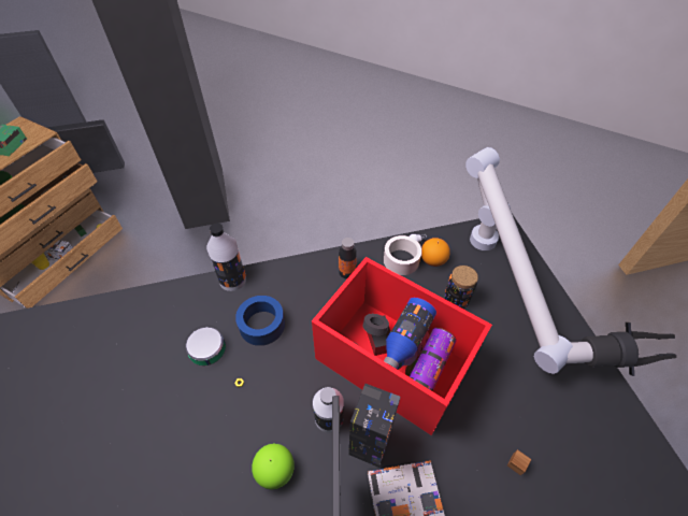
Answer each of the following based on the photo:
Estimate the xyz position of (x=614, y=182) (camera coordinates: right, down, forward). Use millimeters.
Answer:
(1534, -430, 2537)

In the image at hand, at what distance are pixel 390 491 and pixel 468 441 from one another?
19.3 cm

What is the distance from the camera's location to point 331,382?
0.99 metres

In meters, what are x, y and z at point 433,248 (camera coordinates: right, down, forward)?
(0.231, -0.023, 1.148)

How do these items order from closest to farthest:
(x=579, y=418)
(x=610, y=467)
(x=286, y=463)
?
(x=286, y=463) → (x=610, y=467) → (x=579, y=418)

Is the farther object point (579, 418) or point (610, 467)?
point (579, 418)

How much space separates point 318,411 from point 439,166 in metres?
2.04

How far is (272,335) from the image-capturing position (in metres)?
1.03

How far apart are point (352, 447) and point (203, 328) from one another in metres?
0.43

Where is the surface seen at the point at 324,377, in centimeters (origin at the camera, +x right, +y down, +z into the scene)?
(-4.5, 26.8, 100.1)

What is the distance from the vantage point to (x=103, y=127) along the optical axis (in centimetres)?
236.4

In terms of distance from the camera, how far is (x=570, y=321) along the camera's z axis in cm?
109.3

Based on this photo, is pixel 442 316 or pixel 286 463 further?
pixel 442 316

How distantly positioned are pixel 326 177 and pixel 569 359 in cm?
184.3

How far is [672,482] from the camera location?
34.36 inches

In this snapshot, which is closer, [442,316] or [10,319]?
[442,316]

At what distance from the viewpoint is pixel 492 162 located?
1084 mm

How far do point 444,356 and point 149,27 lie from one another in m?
1.46

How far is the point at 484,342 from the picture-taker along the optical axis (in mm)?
1058

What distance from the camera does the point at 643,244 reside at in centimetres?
199.7

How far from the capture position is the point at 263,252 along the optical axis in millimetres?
2207

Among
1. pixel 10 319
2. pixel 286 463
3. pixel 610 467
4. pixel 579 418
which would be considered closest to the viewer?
pixel 286 463

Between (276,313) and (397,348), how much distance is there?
31.9 cm
